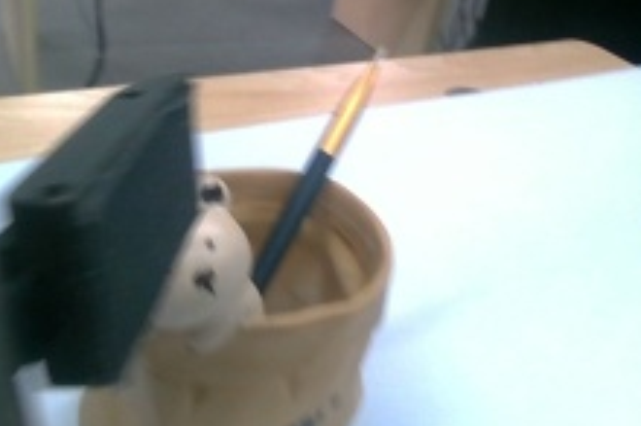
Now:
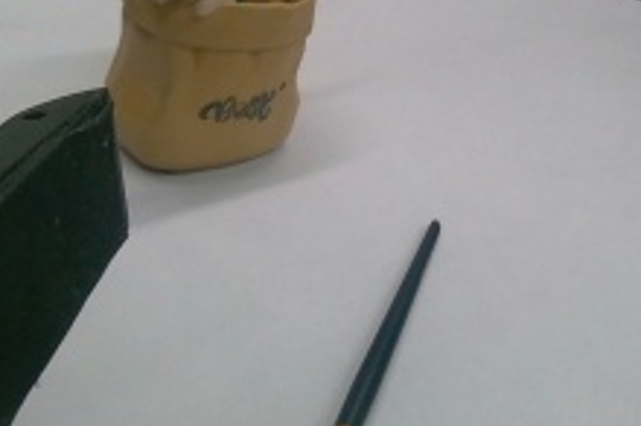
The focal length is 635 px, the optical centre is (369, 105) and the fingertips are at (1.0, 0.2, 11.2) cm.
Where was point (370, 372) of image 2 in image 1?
out of view
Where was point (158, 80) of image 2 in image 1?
[145, 423]
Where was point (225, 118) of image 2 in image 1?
out of view
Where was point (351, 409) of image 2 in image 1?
out of view
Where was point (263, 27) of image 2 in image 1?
[302, 347]
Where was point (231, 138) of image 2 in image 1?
out of view
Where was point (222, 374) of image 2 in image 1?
out of view
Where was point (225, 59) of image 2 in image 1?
[243, 389]
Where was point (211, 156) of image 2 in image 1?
out of view
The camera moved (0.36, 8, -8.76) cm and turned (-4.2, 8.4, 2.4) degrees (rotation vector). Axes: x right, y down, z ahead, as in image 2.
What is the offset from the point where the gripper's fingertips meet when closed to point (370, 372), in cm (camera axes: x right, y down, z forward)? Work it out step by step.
Match in image 1: out of view, so can't triangulate
Depth ≈ 19.7 cm
Right of the camera = (x - centre x) * depth / focal length = (370 - 369) * 19.7 / 635 = 0.0 cm
Down from the camera = (y - centre y) * depth / focal length = (372 - 105) * 19.7 / 635 = 8.3 cm
Offset = (right, down, depth) - fingertips = (0.0, 8.3, 19.7) - (1.0, 0.2, 11.2) = (-1.0, 8.1, 8.5) cm
Is that point where the fingertips would close? no
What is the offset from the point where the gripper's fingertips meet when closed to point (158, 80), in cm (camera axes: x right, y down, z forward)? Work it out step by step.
Match in image 1: (145, 423)
Lens distortion: small
Without the rotation = (145, 423) rotated by (4.2, -8.4, -2.4) degrees = (57, 396)
Disparity in y = 396 - 80 = 316 px
Pixels from centre = 396 - 105 = 291 px
Depth = (focal length * move down - pixels from centre * move ahead) / disparity = (635 * 8 - 291 * (-8.76)) / 316 = (5080 - (-2549.16)) / 316 = 7629.16 / 316 = 24.1 cm
Right of the camera = (x - centre x) * depth / focal length = (158 - 369) * 24.1 / 635 = -8.0 cm
Down from the camera = (y - centre y) * depth / focal length = (80 - 105) * 24.1 / 635 = -0.9 cm
Offset = (right, down, depth) - fingertips = (-8.0, -0.9, 24.1) - (1.0, 0.2, 11.2) = (-9.0, -1.1, 12.9) cm
Is that point where the fingertips would close? no
